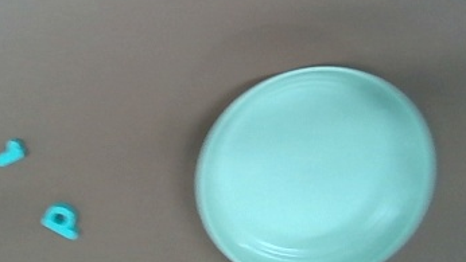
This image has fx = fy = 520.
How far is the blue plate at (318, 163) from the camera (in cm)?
43.9
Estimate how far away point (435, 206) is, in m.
0.472
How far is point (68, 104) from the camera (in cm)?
43.5
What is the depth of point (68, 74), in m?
0.429
